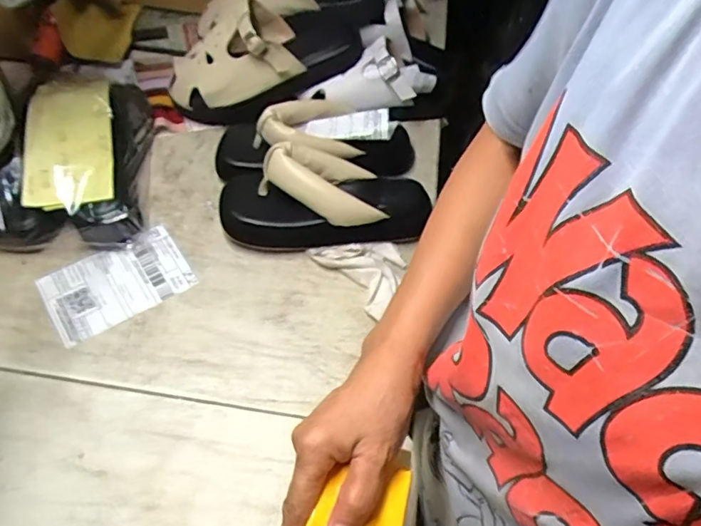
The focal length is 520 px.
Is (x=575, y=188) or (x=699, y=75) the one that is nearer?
(x=699, y=75)

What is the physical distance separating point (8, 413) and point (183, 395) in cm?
16.3

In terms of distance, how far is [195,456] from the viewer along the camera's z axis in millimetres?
491

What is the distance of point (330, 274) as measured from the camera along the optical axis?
61.1 cm

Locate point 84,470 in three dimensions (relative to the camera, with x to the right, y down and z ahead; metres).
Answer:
(-0.246, 0.191, 0.478)

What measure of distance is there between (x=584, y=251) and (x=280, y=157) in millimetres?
430

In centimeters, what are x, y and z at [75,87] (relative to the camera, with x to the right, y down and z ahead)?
(-34.4, -21.9, 64.7)

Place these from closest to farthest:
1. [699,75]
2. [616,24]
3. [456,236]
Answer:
[699,75]
[616,24]
[456,236]

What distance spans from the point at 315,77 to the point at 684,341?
0.61 m

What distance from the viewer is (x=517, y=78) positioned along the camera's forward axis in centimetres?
31.0

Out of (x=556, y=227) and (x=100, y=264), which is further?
(x=100, y=264)

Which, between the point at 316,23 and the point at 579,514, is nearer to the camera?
the point at 579,514

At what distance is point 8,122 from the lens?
1.839ft

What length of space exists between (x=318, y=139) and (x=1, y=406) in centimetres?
43.5

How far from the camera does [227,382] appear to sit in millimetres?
529

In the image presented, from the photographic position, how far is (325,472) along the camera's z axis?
1.005ft

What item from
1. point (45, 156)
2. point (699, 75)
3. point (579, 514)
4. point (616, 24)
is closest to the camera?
point (699, 75)

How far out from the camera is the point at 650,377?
187mm

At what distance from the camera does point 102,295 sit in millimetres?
566

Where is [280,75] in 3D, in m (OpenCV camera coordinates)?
(-0.092, -0.245, 0.680)

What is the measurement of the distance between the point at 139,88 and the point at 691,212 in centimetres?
74.4

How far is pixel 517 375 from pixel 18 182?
56.3 cm

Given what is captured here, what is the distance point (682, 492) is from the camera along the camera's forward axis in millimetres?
179
